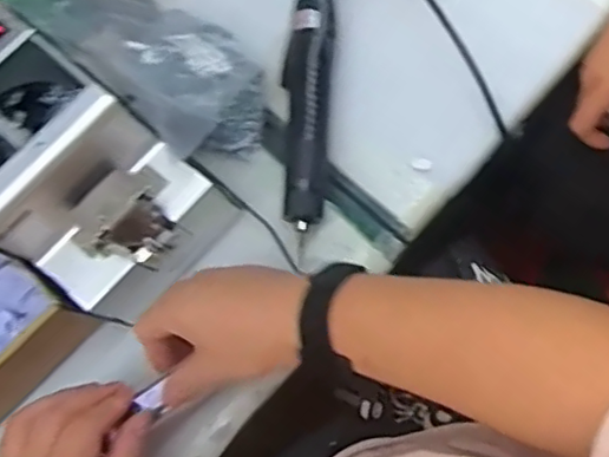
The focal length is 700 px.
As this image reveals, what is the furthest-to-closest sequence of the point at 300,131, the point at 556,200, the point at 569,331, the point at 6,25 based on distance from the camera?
the point at 556,200 → the point at 300,131 → the point at 6,25 → the point at 569,331

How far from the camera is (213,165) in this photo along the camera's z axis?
632 mm

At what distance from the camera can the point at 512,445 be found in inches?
19.62

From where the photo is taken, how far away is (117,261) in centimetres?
53.3

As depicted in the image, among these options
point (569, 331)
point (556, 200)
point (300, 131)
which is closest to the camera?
point (569, 331)

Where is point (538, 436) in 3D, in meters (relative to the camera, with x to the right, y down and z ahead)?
(0.136, 0.122, 0.393)

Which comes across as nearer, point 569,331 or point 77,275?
point 569,331

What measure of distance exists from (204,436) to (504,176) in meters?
0.34

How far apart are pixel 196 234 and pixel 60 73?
14.9cm

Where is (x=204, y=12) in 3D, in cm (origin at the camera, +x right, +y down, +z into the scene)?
(-9.0, -20.4, 68.7)

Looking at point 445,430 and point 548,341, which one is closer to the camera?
point 548,341

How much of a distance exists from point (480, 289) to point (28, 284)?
1.148 ft

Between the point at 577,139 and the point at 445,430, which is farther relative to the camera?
the point at 577,139

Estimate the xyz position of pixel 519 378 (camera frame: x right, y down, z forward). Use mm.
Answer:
(127, 89, 402)

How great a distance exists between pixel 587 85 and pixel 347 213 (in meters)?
0.24

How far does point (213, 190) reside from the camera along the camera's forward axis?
1.767 ft

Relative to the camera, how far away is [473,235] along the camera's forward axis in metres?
0.67

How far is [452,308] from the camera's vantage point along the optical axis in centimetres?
41.9

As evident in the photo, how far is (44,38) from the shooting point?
1.720 feet

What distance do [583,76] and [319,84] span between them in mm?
231

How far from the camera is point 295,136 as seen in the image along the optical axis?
58.6cm

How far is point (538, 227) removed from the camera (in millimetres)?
657

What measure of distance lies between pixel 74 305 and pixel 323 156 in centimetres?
21.1
